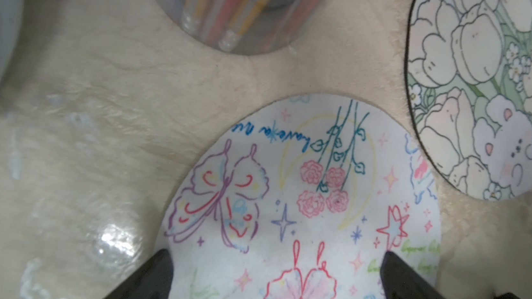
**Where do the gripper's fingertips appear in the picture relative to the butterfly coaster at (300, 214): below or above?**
Below.

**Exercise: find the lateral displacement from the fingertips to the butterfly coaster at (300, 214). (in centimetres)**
0.9cm to the right.

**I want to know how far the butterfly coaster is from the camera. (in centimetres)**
11.1cm.

